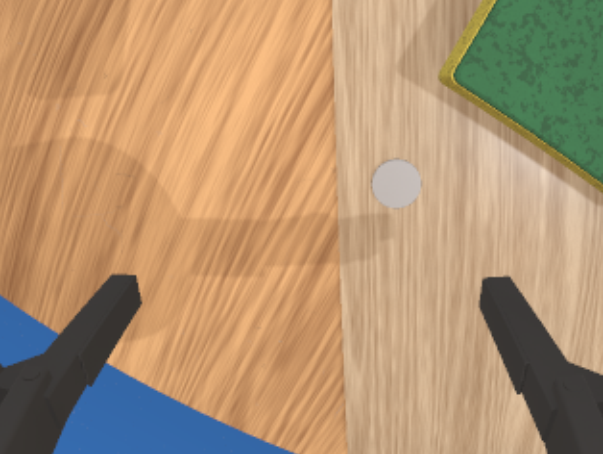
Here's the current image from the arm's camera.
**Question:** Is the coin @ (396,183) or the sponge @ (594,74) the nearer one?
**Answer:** The sponge.

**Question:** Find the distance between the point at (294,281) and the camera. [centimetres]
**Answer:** 20.1 cm.

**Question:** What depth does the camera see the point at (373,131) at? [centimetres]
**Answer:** 17.8 cm.

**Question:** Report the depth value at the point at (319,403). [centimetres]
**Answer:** 21.7 cm.

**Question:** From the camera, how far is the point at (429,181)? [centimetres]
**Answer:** 18.1 cm.

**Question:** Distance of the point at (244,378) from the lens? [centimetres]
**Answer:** 21.7 cm.

